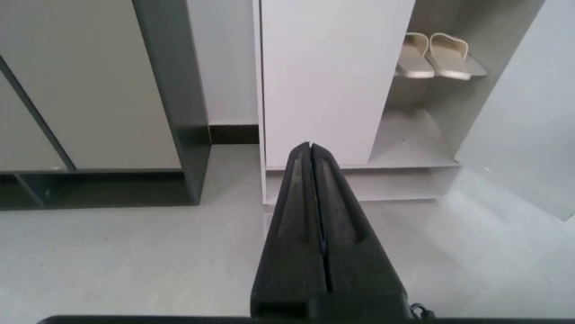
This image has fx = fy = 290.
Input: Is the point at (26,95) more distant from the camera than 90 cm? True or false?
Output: false
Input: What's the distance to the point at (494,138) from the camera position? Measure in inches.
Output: 22.2 in from the camera.
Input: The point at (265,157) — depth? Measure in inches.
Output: Its depth is about 23.8 in.
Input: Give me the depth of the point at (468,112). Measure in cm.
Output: 60.3 cm or so.
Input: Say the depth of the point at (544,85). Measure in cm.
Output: The camera is 47.1 cm from the point at (544,85).
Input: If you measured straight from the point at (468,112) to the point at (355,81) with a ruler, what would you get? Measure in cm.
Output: Somewhere around 28.4 cm.
